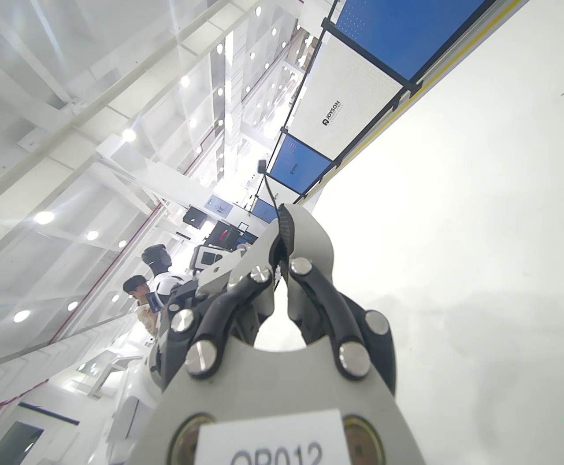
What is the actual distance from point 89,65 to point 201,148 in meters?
2.336

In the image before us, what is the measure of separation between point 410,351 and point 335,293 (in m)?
0.145

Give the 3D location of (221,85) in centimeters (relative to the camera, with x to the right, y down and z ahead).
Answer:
(-171.3, -313.1, 462.1)

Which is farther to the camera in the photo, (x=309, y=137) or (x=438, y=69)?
(x=309, y=137)

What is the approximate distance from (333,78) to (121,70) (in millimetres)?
3614

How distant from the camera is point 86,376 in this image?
13.020 feet

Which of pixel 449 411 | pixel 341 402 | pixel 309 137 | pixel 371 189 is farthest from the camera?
pixel 309 137

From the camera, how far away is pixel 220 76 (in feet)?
14.734

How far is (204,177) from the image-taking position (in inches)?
210.22

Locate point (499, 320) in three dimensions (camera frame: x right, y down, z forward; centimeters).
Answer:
(13.0, 6.5, 12.5)

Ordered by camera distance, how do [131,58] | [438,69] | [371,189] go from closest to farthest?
[371,189] < [438,69] < [131,58]

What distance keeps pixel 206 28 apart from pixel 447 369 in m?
5.430

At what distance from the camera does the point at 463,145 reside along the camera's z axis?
225 millimetres

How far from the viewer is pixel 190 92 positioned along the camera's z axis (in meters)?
4.124

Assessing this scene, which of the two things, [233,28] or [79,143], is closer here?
[79,143]

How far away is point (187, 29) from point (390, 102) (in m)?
4.075

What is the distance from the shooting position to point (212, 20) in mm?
3745

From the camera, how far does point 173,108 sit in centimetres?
401.3

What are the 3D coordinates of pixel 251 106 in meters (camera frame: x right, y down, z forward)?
(-1.204, -3.145, 5.514)

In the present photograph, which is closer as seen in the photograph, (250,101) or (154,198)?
(154,198)

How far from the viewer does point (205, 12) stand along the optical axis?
368.0cm

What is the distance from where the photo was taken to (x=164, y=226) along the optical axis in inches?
184.06

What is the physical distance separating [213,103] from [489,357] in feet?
19.046
